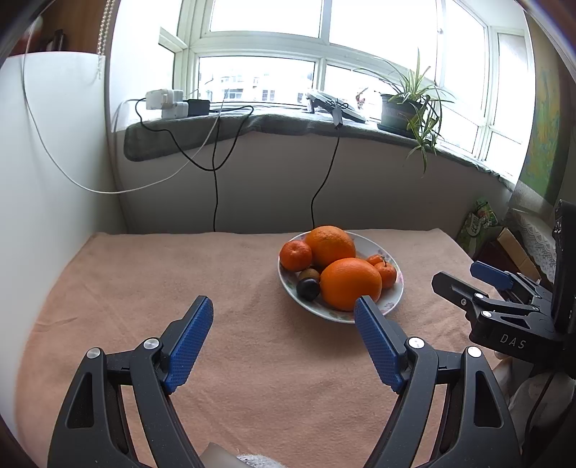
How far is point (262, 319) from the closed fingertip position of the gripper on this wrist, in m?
0.137

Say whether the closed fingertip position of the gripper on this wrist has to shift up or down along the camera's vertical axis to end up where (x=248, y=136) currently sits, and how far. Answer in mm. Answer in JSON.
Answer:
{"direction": "up", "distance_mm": 249}

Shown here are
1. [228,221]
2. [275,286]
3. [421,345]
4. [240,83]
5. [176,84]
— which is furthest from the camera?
[240,83]

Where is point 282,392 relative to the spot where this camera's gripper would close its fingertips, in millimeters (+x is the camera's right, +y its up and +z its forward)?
(-2, -113, 46)

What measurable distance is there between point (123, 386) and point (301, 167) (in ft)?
1.652

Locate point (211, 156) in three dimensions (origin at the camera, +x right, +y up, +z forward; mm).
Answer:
(-153, 176, 431)

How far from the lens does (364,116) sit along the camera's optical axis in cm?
70.7

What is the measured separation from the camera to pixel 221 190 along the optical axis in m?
0.477

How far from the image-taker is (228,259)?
33.0 centimetres

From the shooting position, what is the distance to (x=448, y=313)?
25.8cm

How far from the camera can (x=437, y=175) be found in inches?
21.61

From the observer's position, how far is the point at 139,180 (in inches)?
17.03

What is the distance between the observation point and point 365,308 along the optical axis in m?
0.101

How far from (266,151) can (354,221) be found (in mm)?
306

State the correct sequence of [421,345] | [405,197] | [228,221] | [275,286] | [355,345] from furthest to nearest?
1. [405,197]
2. [228,221]
3. [275,286]
4. [355,345]
5. [421,345]

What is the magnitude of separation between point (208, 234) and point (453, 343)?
42.9 centimetres

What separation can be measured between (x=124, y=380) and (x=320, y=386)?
0.186m

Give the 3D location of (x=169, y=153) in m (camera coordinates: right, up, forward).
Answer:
(-0.249, 0.186, 0.409)

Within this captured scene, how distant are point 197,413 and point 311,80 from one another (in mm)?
1384

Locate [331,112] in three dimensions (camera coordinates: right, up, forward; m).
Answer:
(0.127, 0.343, 0.520)

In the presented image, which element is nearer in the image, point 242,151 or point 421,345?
point 421,345

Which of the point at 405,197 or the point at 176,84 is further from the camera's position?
the point at 176,84

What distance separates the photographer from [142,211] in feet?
1.565

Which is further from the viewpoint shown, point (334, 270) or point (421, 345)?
point (334, 270)

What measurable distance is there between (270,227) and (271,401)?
42.5cm

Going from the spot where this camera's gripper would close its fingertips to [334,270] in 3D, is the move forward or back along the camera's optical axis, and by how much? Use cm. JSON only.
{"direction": "forward", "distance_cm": 11.6}

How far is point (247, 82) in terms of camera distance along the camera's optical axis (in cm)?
97.9
